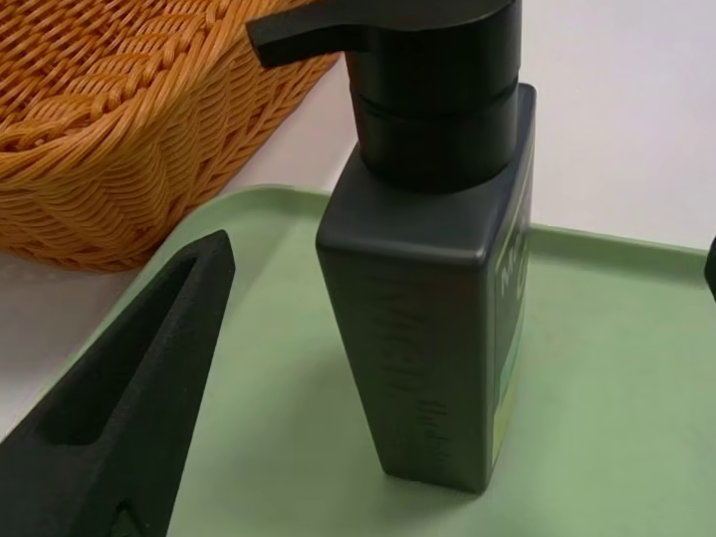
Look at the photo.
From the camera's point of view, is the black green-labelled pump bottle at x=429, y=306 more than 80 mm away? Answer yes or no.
Yes.

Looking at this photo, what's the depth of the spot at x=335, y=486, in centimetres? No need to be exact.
19 cm.

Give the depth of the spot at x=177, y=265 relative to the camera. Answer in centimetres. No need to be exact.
11 cm.

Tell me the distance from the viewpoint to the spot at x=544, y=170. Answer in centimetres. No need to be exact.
28 cm.

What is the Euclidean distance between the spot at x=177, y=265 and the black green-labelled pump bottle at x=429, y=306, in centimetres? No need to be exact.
5 cm.

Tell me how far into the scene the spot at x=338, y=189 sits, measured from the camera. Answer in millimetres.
126 mm.

